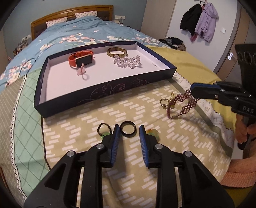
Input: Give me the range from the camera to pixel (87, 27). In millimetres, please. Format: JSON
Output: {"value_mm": 988}
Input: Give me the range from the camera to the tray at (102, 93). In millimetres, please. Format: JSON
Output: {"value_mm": 153}
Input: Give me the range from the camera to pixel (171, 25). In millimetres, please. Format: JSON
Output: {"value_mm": 1367}
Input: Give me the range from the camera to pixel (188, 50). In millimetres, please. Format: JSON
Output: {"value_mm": 1329}
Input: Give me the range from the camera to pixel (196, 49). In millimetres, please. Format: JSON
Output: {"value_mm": 1190}
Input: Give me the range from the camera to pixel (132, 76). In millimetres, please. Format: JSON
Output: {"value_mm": 158}
